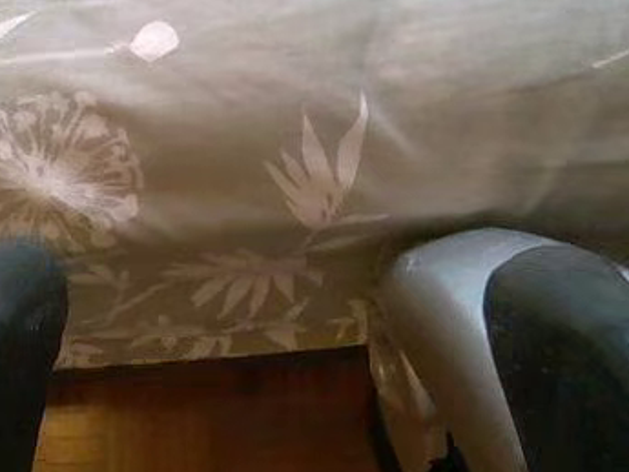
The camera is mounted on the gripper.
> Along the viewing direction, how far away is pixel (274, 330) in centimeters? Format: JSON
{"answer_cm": 44.4}
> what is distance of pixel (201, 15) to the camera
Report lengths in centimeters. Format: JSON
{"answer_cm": 33.2}
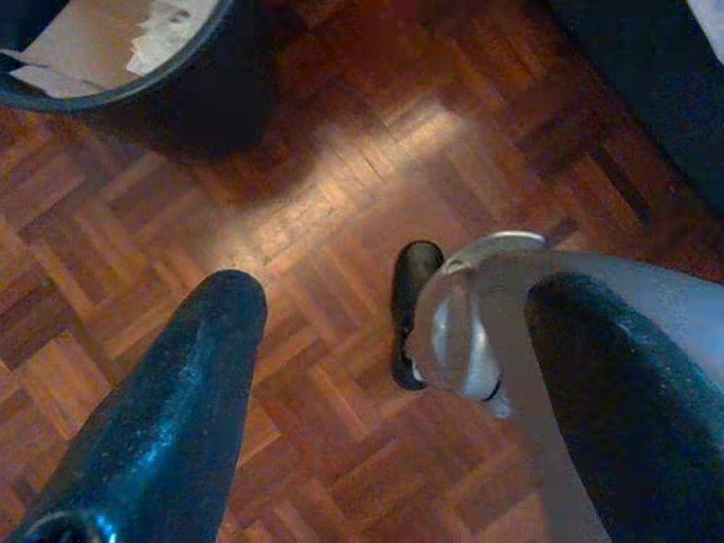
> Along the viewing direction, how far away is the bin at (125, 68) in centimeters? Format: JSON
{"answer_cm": 48.7}
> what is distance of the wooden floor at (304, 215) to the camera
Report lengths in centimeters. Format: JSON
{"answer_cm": 62.0}
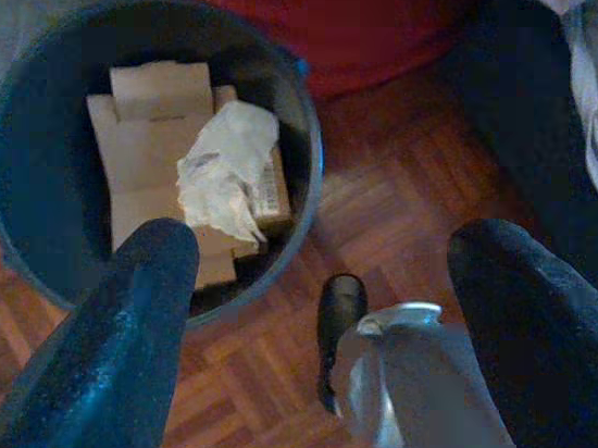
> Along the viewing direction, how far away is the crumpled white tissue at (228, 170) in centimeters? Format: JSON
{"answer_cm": 49.2}
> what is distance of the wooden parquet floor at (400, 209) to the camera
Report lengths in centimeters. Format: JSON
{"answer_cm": 65.2}
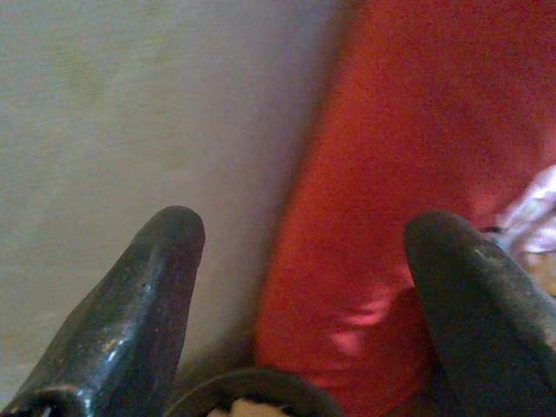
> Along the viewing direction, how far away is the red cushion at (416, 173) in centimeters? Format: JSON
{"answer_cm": 22.8}
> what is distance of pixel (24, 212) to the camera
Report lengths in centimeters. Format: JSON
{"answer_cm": 23.7}
